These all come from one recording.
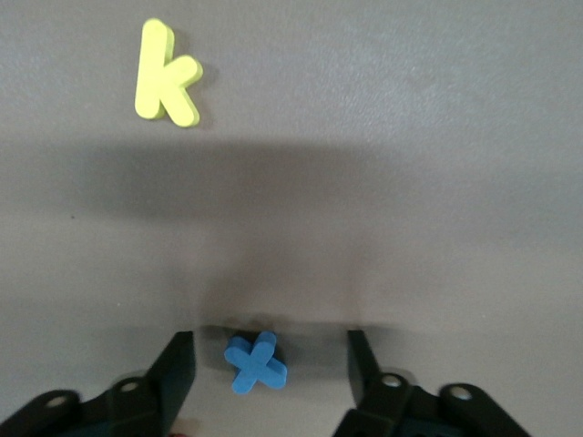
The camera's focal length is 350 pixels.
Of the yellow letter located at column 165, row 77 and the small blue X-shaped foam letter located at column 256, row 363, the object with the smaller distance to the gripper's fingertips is the small blue X-shaped foam letter.
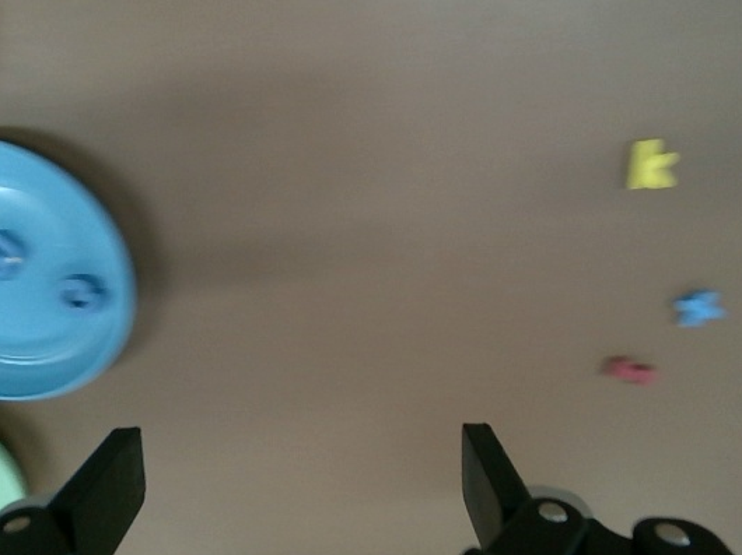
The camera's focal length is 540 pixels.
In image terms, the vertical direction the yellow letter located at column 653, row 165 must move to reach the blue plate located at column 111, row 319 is down.
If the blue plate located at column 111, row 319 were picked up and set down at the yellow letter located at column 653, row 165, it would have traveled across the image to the right.
